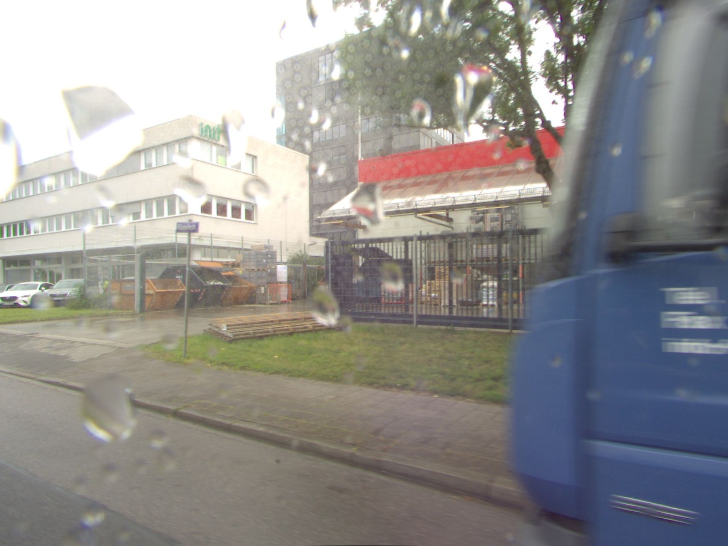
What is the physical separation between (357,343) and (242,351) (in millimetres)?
2482

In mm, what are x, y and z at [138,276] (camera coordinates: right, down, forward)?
(-9751, 171, 19205)

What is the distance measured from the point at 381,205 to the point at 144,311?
12260 mm

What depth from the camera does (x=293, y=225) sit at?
39.4 m

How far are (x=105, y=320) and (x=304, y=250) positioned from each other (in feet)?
81.7

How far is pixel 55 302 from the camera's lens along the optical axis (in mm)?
23559

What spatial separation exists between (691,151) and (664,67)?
10.3 inches

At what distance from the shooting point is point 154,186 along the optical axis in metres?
32.9

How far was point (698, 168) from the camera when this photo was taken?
3.75 feet

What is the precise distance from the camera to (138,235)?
34.1 m

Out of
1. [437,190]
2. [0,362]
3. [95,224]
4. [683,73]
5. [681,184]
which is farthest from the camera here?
[95,224]

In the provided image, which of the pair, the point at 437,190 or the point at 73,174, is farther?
the point at 73,174

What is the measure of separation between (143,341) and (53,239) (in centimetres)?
3785

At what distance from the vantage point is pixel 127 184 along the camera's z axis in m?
34.7

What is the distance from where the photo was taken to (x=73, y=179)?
3947 centimetres

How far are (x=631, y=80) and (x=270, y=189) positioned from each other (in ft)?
122

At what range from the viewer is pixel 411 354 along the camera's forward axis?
871 cm

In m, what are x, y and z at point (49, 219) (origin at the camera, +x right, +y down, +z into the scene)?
(-29.54, -4.77, 41.81)

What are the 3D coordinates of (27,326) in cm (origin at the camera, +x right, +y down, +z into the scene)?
(-1146, 176, 1509)

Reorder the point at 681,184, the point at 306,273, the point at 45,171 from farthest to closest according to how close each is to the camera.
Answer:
the point at 45,171
the point at 306,273
the point at 681,184

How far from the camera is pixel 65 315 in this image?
1737 centimetres

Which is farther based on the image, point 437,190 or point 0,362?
point 437,190
